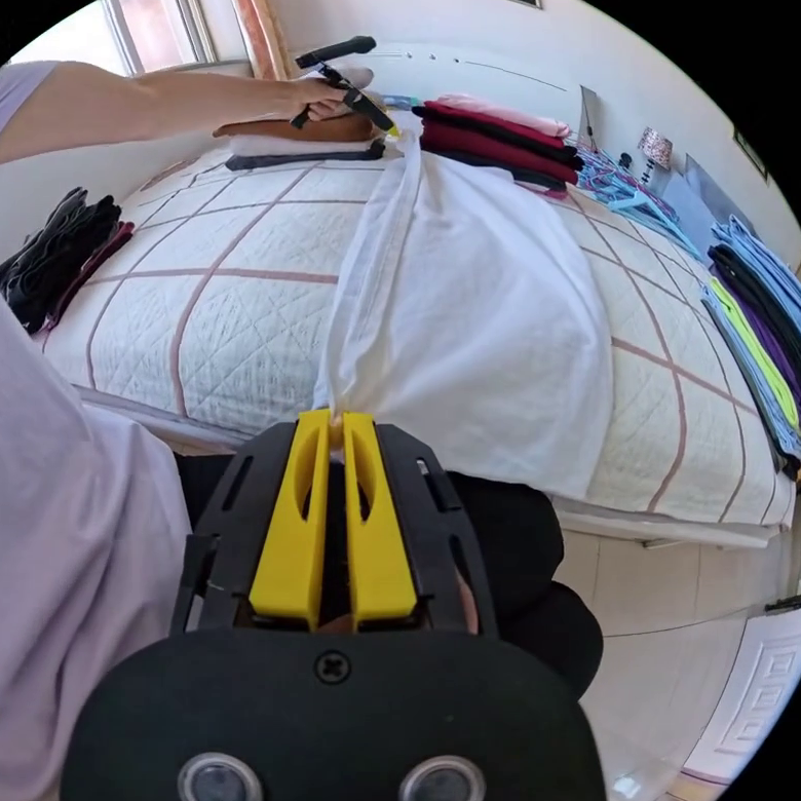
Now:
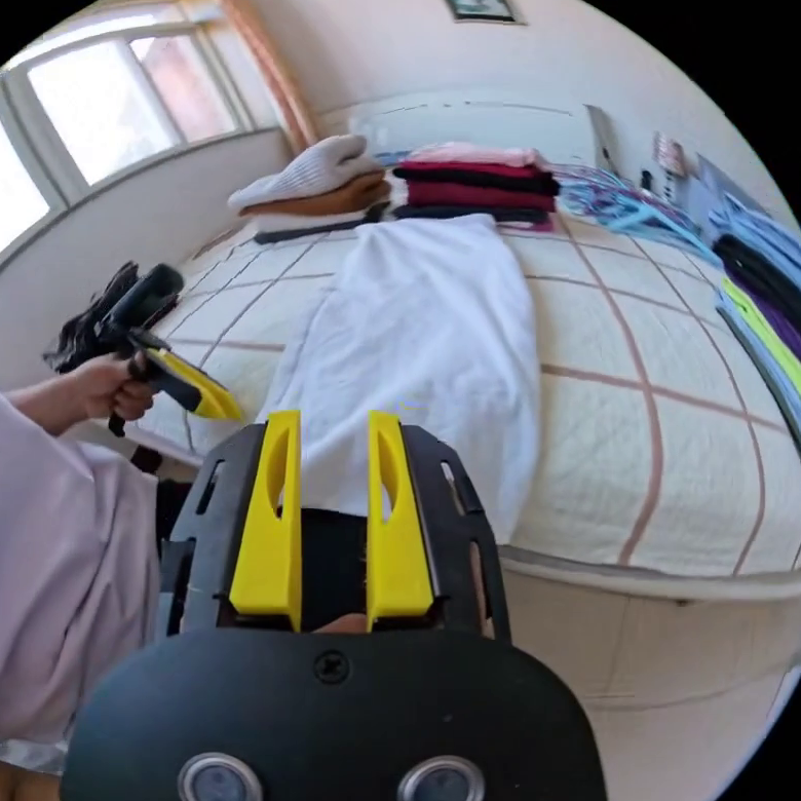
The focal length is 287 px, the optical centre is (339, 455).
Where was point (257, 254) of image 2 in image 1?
[231, 179]
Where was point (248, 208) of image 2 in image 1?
[227, 128]
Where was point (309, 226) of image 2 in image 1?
[297, 153]
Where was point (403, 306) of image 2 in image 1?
[470, 249]
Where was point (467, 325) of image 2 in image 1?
[540, 282]
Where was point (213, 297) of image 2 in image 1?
[185, 223]
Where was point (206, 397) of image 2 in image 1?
moved
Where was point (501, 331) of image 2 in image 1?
[575, 296]
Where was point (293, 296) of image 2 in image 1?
[309, 220]
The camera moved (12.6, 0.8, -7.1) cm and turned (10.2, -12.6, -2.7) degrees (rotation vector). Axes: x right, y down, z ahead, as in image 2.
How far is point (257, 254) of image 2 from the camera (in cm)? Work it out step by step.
In image 1: (231, 179)
Lens distortion: too large to triangulate
Estimated depth ≈ 67.7 cm
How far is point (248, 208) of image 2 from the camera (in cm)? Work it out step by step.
In image 1: (227, 128)
Lens distortion: too large to triangulate
Estimated depth ≈ 59.3 cm
